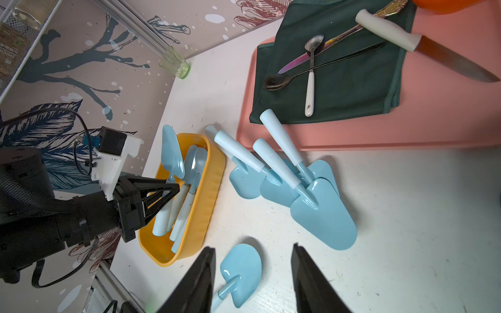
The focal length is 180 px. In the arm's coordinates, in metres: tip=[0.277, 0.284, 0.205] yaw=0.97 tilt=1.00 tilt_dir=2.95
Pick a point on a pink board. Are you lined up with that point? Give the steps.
Pink board: at (380, 129)
Spot straight below the gripper: (325, 245)
Error right in the image ~ 0.099 m
Error up in the image ~ 0.141 m
Image right, in the arm's axes = (cos(yaw), sin(yaw)) = (cos(0.97), sin(0.97)) = (0.565, 0.825)
Image up, in the arm's axes = (-sin(yaw), cos(yaw)) = (-0.825, 0.565)
Move = error right * image right + error up * image up = 0.099 * (0.565, 0.825) + 0.141 * (-0.825, 0.565) = (-0.060, 0.161) m
New position = tip + move = (0.277, 0.284) + (-0.060, 0.161) = (0.217, 0.445) m
Distance to move = sqrt((-0.060)**2 + 0.161**2) = 0.172 m
Lined up (within 0.02 m)? 0.172 >= 0.02, so no
